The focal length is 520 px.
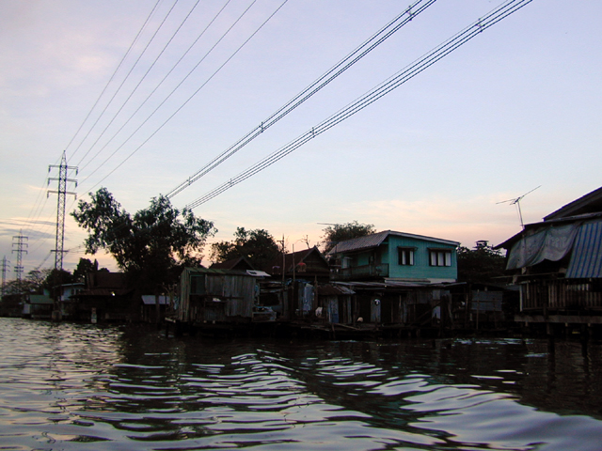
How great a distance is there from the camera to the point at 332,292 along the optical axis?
3478 cm

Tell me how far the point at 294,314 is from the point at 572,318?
21.0 m

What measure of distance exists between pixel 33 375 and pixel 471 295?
3244 centimetres

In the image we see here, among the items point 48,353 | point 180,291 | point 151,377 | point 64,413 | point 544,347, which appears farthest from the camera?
point 180,291

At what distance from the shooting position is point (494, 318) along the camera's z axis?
4050cm

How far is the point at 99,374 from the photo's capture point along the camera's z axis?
620 inches

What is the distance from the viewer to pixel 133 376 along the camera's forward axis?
50.9ft

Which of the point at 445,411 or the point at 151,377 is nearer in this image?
the point at 445,411

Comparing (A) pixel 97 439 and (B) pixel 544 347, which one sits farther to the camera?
(B) pixel 544 347

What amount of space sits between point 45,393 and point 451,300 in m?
32.9

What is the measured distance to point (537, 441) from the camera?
8.05 metres

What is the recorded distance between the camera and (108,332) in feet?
145

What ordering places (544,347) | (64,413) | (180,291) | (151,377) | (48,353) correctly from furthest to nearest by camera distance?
(180,291) → (544,347) → (48,353) → (151,377) → (64,413)

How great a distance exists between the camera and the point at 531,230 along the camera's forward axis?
62.1 ft

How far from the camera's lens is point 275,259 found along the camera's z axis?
58938 mm

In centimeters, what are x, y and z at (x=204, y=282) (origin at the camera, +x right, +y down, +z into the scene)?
(-602, 355, 3256)

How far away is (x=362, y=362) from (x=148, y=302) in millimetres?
45573

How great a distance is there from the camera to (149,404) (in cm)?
1098

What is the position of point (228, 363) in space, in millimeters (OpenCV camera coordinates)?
(-2773, 5243, 19844)

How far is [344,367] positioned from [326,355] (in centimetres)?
475

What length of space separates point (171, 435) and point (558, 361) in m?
17.4

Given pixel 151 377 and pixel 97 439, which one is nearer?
pixel 97 439

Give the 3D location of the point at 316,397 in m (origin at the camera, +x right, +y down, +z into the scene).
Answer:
(0.36, 4.02, 12.14)
